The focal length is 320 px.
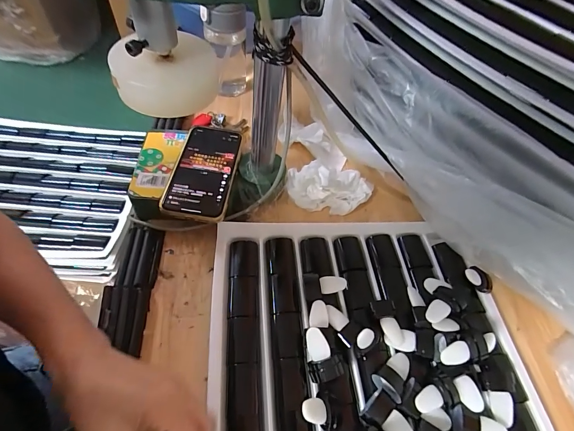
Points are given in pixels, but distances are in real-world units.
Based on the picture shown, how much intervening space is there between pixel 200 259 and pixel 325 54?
1.101 feet

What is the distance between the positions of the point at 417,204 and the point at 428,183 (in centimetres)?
4.3

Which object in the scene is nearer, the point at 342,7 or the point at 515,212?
the point at 515,212

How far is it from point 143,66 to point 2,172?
62.1cm

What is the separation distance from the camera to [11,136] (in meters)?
0.741

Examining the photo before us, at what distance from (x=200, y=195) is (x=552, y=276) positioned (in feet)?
1.225

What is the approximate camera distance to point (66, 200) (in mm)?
665

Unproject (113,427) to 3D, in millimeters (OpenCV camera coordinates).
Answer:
(-125, 152, 232)

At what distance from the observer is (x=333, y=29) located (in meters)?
0.442

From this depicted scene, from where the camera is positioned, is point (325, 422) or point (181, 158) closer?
point (325, 422)

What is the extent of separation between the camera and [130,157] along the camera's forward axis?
729mm

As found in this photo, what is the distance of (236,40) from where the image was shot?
532mm

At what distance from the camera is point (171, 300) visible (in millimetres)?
370

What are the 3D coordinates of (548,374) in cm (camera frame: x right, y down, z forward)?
(29.8, 18.1, 36.8)

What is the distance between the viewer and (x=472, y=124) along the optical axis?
33.2 centimetres

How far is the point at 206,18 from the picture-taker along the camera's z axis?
1.605 feet

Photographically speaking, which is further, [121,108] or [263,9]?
[121,108]

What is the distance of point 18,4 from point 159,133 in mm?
1941

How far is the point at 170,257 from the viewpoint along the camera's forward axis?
0.401m

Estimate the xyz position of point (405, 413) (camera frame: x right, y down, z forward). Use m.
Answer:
(0.111, 0.185, 0.301)

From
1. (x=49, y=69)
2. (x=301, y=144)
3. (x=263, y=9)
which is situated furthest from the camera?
(x=49, y=69)

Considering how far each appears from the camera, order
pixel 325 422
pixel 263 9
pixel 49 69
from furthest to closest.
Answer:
pixel 49 69
pixel 325 422
pixel 263 9

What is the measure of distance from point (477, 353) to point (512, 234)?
0.127 meters
